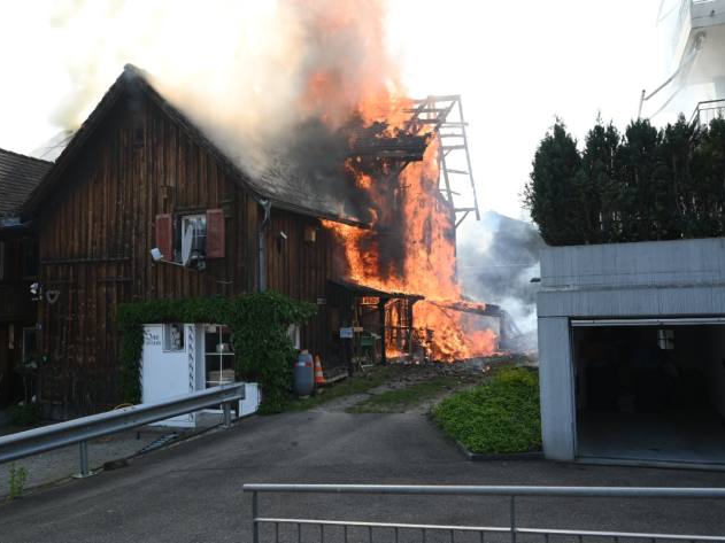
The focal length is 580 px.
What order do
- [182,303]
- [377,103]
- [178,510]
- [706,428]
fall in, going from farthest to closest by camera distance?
[377,103], [182,303], [706,428], [178,510]

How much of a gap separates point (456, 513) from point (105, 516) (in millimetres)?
4099

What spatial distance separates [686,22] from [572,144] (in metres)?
10.8

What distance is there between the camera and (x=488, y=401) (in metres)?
11.3

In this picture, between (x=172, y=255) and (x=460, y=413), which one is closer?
(x=460, y=413)

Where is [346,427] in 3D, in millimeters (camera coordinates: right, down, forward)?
(-316, 3045, 11363)

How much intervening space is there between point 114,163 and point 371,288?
8667mm

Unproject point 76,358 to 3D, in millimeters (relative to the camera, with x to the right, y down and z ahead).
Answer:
(-8456, 2579, 17029)

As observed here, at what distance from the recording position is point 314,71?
21.7 metres

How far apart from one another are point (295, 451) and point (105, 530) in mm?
3854

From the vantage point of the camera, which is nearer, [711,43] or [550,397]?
[550,397]

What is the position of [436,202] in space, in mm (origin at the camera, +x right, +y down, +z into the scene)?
(3559, -3347, 28394)

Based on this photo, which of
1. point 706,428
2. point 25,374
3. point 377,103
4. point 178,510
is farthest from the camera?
point 377,103

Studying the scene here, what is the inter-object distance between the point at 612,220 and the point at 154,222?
38.5 ft

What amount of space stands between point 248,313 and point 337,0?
1440 centimetres

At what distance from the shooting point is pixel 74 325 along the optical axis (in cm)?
1712

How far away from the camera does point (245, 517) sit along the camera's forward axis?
6.59 metres

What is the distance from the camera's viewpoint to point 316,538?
19.4 feet

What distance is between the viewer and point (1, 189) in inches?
801

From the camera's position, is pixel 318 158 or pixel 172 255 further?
pixel 318 158

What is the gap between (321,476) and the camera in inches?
324

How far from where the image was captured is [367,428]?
11.2 metres

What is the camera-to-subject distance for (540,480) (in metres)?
7.80
